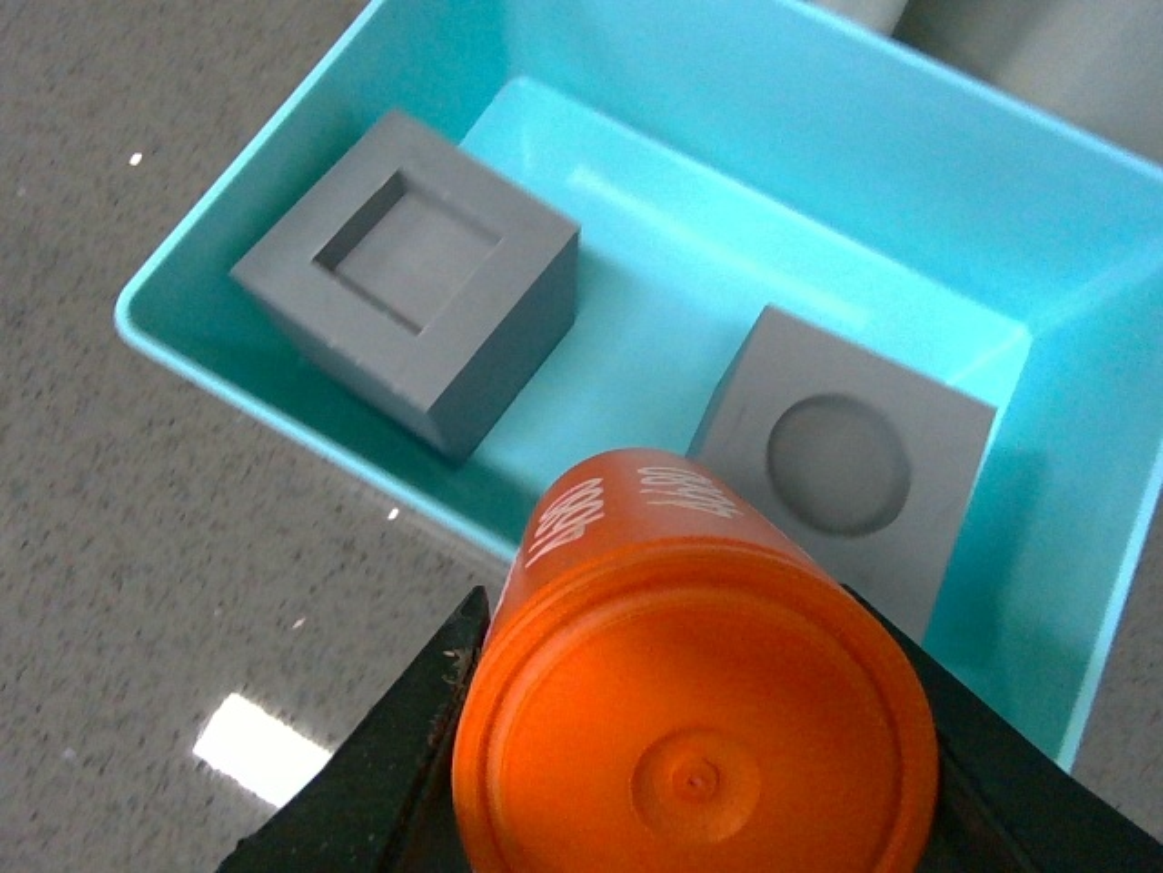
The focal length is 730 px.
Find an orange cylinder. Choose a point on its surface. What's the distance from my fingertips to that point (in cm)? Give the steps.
Where the fingertips would meet: at (639, 608), depth ≈ 10.0 cm
Orange cylinder: at (687, 704), depth ≈ 6.5 cm
Forward = object depth − fingertip depth = 6.5 − 10.0 = -3.5 cm
Right of the fingertips ≈ 0.2 cm
Down from the fingertips ≈ 0.1 cm
Total distance = √(forward² + right² + down²) = √((-3.5)² + 0.2² + 0.1²) = 3.5 cm
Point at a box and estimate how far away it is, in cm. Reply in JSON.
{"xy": [749, 155], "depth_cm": 34.5}
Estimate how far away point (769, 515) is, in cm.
23.6
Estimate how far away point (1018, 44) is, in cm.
26.9
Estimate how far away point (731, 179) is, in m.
0.361
